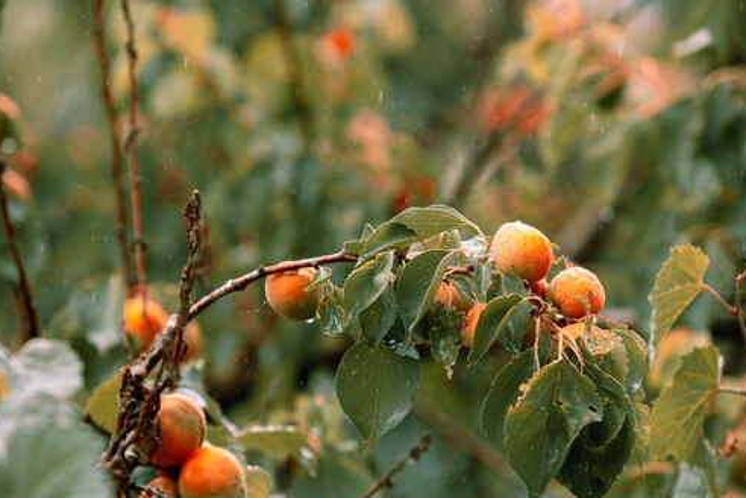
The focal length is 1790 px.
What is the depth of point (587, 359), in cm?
110.8
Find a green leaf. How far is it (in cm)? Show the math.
Location: (548, 422)
Endpoints: (522, 480), (573, 366)
Size in pixels = sqrt((573 - 522)^2 + (480 - 366)^2) = 125 px
Physical size ≈ 7.6 cm
Distance from the camera = focal length * physical size / size in pixels = 1790 * 7.6 / 125 = 108.8 cm
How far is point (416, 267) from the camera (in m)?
1.124
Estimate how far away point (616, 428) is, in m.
1.096
